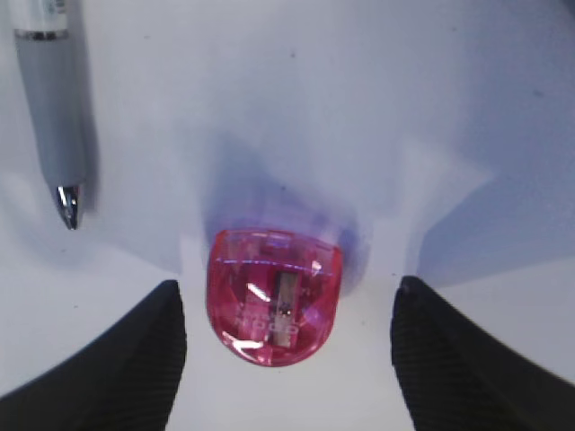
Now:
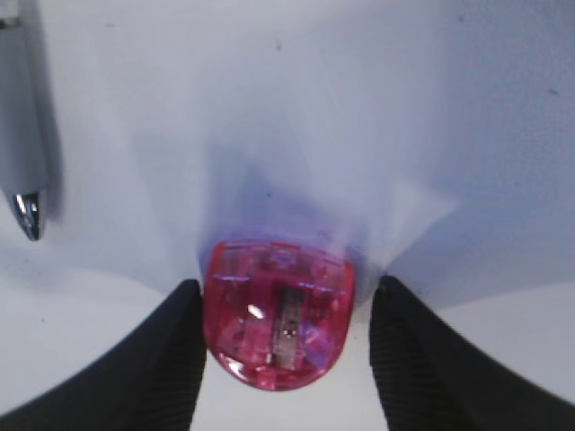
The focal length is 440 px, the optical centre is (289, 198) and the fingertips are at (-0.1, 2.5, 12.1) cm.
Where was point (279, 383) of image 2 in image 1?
[276, 360]
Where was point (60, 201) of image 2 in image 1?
[96, 193]
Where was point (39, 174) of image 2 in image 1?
[79, 168]
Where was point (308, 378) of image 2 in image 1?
[302, 354]
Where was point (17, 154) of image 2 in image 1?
[60, 150]
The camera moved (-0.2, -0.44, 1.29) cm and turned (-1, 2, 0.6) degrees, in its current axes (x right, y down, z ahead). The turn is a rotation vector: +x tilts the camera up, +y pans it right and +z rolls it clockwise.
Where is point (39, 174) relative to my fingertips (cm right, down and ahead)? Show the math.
Match in image 1: (79, 168)
Lens distortion: small
Without the rotation = (79, 168) rotated by (1, -2, -0.6) degrees = (59, 162)
Disparity in x = 59 - 39 = 20 px
Pixels from centre = 59 - 289 = -230 px
Depth = (focal length · move right - pixels from centre · move ahead) / disparity = (440 · (-0.2) - (-230) · 1.29) / 20 = (-88 - (-296.7)) / 20 = 208.7 / 20 = 10.4 cm
Right of the camera = (x - centre x) · depth / focal length = (39 - 289) · 10.4 / 440 = -5.9 cm
Down from the camera = (y - centre y) · depth / focal length = (174 - 198) · 10.4 / 440 = -0.6 cm
From the fingertips = (right, down, depth) - fingertips = (-5.9, -0.6, 10.4) - (-0.1, 2.5, 12.1) = (-5.8, -3.1, -1.7) cm
Would closing now pinch that exact spot? no
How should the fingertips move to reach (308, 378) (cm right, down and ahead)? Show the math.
Match in image 1: (302, 354)
Lens distortion: small
Without the rotation = (302, 354) rotated by (1, -2, -0.6) degrees = (288, 345)
Disparity in y = 345 - 378 = -33 px
Pixels from centre = 345 - 198 = 147 px
Depth = (focal length · move down - pixels from centre · move ahead) / disparity = (440 · (-0.44) - 147 · 1.29) / (-33) = (-193.6 - 189.63) / (-33) = -383.23 / (-33) = 11.6 cm
Right of the camera = (x - centre x) · depth / focal length = (308 - 289) · 11.6 / 440 = 0.5 cm
Down from the camera = (y - centre y) · depth / focal length = (378 - 198) · 11.6 / 440 = 4.7 cm
From the fingertips = (right, down, depth) - fingertips = (0.5, 4.7, 11.6) - (-0.1, 2.5, 12.1) = (0.6, 2.2, -0.5) cm
Would closing now pinch that exact spot? maybe
